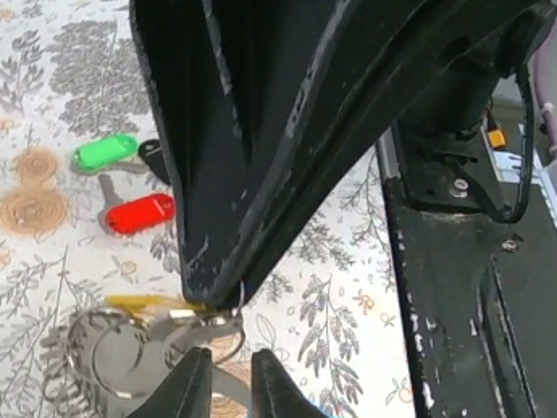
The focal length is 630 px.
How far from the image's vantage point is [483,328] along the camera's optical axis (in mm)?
383

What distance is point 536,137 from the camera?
527 millimetres

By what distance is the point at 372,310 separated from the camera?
380mm

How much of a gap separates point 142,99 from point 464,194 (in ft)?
0.811

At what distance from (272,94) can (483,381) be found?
0.276 m

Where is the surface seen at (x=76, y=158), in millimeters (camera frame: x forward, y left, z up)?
(423, 136, 33)

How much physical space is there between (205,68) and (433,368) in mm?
263

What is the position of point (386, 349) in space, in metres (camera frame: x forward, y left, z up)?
(0.361, -0.063, -0.082)

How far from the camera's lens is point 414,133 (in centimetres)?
48.8

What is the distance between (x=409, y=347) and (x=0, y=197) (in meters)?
0.271

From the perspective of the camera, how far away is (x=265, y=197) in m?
0.135

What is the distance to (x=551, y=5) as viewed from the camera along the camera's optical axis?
40.3 centimetres

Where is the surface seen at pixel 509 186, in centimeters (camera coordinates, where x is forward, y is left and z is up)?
(47.5, -16.9, 1.5)

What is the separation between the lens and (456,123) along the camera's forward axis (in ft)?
1.582

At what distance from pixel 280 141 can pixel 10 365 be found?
248 millimetres

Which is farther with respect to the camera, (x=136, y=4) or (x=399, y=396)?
(x=399, y=396)

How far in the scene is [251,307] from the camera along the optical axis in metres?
0.366

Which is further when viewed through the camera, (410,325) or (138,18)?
(410,325)

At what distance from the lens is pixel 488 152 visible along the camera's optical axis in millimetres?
496

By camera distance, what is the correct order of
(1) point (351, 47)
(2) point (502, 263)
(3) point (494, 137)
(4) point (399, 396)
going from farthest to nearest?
(3) point (494, 137) > (2) point (502, 263) > (4) point (399, 396) > (1) point (351, 47)

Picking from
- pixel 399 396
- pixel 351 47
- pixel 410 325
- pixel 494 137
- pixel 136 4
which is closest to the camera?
pixel 351 47

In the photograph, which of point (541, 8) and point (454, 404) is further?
point (541, 8)

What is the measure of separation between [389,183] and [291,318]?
145mm
